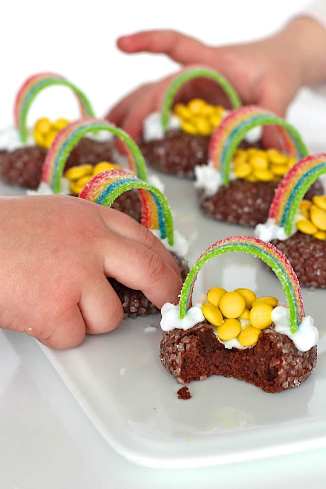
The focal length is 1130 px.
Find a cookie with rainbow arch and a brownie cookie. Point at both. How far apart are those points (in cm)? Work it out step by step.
Cookie with rainbow arch: pixel (241, 326), depth ~ 40.0 cm
Brownie cookie: pixel (236, 362), depth ~ 39.8 cm
Difference across the image ~ 1.3 cm
Depth difference = 40.0 - 39.8 = 0.2 cm
Total distance = sqrt(difference across the image**2 + depth difference**2) = sqrt(1.3**2 + 0.2**2) = 1.3 cm
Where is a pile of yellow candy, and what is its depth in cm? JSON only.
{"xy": [238, 314], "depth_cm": 39.7}
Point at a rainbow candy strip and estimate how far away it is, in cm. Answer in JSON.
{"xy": [261, 253], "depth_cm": 39.3}
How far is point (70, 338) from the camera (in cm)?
40.7
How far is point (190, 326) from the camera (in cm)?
39.9
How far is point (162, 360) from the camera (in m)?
0.404
